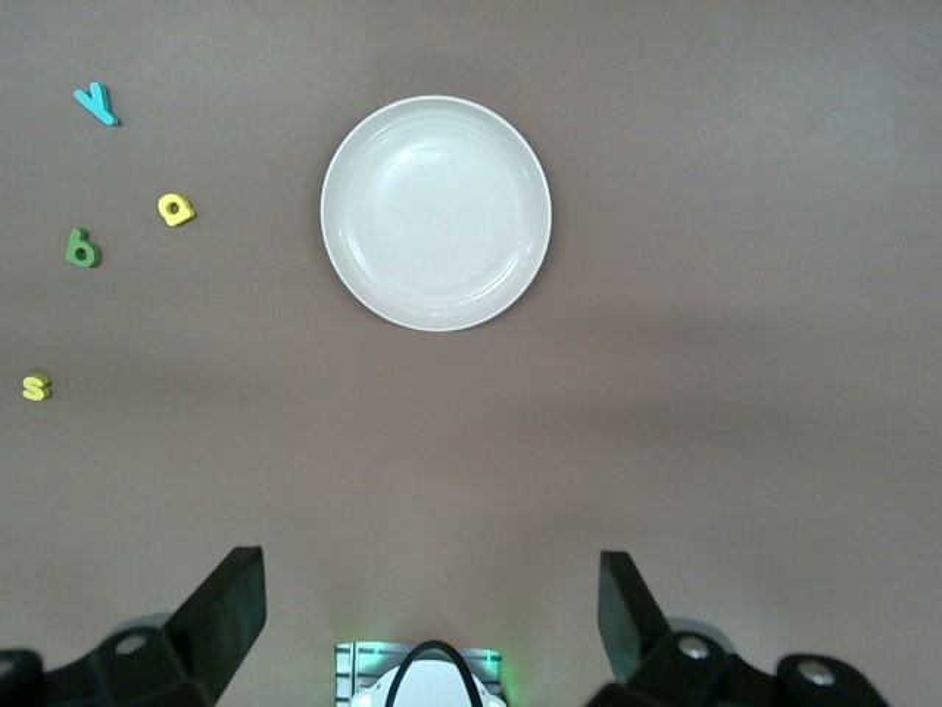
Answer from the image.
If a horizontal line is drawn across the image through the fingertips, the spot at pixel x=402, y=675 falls below it.
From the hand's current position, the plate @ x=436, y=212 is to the left.
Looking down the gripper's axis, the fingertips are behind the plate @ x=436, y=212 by 14.3 inches.
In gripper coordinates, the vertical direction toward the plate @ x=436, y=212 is up.
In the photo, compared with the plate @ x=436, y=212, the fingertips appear lower.
